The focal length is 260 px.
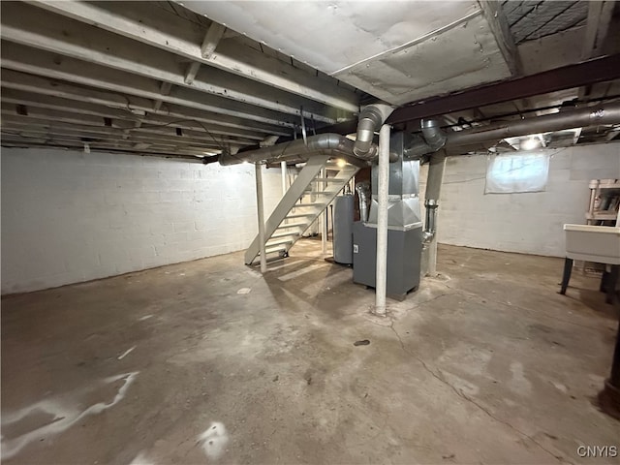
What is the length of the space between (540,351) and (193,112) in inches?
142

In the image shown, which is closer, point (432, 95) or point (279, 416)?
point (279, 416)

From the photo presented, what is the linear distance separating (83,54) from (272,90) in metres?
1.25

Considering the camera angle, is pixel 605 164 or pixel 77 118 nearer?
pixel 77 118

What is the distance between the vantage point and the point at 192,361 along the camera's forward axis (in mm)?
1977

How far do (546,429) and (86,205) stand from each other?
5.47 metres

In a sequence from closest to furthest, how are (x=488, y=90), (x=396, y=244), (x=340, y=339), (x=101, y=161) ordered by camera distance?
(x=488, y=90) → (x=340, y=339) → (x=396, y=244) → (x=101, y=161)

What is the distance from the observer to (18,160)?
3.37 meters

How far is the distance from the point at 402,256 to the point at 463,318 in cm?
82

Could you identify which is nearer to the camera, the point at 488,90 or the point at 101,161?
the point at 488,90

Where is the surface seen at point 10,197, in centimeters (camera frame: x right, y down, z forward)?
(-390, -46, 333)

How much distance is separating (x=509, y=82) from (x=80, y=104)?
10.8ft

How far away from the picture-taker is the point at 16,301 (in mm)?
3195

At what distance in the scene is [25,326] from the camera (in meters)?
2.56

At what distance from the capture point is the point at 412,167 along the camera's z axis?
3.09m

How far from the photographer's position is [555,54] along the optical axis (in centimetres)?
164

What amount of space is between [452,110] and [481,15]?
3.10 feet

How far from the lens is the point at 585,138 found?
4.12 metres

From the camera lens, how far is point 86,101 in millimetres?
1916

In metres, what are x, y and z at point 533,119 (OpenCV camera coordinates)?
(1.87, -0.95, 2.15)

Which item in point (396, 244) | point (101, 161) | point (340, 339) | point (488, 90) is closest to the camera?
point (488, 90)

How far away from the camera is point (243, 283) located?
3.67m

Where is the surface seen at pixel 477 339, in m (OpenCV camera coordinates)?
(1.42, 0.91, 2.17)
